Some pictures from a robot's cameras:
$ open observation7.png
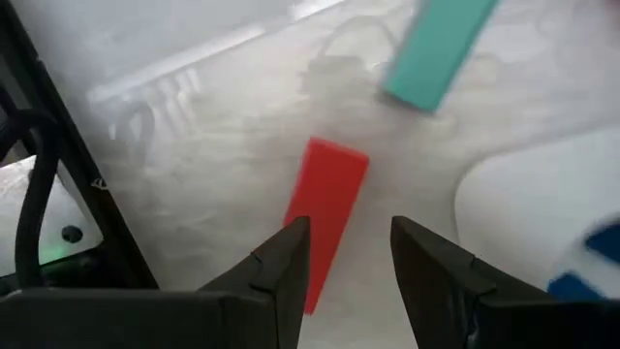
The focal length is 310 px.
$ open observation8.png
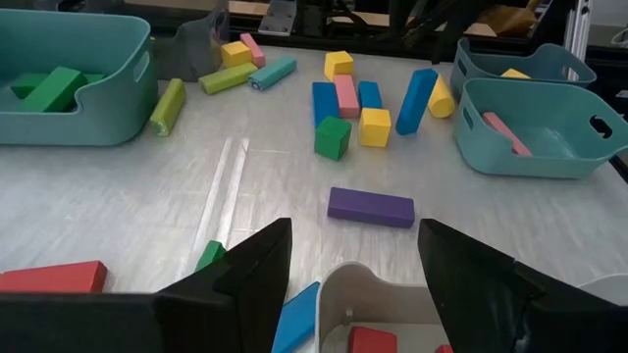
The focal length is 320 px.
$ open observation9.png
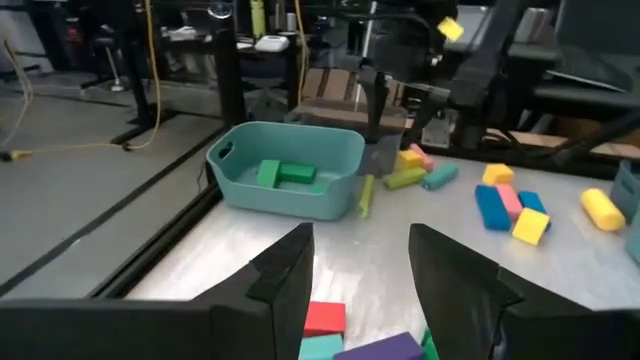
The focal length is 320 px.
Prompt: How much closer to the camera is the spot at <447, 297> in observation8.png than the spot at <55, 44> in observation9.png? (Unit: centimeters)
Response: 376.7 cm

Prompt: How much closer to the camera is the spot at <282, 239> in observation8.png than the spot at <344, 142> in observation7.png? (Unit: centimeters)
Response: 6.6 cm

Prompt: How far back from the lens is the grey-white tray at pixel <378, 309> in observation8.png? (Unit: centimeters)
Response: 21.1 cm

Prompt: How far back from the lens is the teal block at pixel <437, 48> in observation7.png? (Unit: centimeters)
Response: 12.8 cm

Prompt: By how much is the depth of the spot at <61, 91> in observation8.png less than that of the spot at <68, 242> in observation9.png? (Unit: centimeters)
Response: 126.7 cm

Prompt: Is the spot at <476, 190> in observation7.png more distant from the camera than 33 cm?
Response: No

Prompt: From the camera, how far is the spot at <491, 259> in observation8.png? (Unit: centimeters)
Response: 7.3 cm

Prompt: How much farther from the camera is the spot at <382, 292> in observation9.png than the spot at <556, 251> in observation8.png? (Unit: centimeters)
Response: 6.2 cm

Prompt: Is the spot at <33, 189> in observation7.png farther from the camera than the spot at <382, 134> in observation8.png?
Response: No

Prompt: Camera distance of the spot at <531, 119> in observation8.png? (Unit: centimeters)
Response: 38.8 cm

